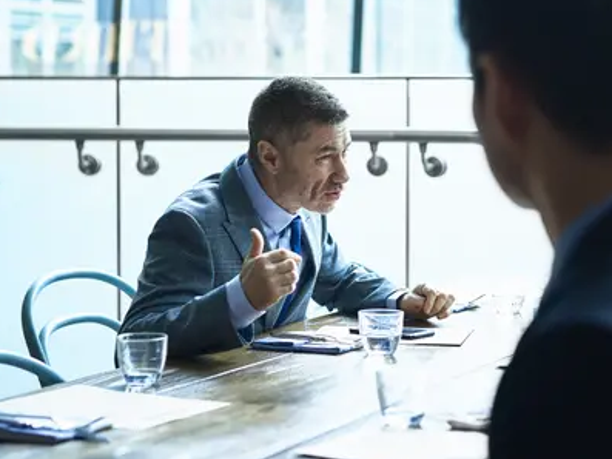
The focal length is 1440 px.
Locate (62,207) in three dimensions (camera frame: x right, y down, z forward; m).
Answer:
(-0.94, -0.09, 5.65)

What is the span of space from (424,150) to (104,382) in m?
2.30

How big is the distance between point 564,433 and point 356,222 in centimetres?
434

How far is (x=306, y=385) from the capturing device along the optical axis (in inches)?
95.7

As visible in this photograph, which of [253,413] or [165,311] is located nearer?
[253,413]

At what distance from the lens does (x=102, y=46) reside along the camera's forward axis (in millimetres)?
7602

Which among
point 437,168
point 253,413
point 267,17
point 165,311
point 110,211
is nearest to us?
point 253,413

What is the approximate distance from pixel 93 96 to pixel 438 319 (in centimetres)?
354

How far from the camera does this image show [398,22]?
6913mm

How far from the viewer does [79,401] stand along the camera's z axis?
2.26 m

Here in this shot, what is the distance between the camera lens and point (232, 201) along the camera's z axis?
3.10 m

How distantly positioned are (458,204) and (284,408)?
9.52 ft

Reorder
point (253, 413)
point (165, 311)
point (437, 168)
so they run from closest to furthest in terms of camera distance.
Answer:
point (253, 413), point (165, 311), point (437, 168)

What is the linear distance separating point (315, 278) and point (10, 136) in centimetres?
200

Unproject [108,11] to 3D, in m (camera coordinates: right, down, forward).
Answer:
(-1.02, -1.13, 7.48)

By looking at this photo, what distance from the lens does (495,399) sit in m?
1.02

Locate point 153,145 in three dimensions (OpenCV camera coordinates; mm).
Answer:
(-578, -320, 5514)

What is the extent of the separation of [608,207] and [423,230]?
3.99m

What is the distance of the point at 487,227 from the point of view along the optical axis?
508cm

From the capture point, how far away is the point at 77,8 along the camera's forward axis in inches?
298

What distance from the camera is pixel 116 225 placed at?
5.47 meters

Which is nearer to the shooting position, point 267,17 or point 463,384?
point 463,384

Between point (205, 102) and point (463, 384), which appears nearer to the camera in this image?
point (463, 384)
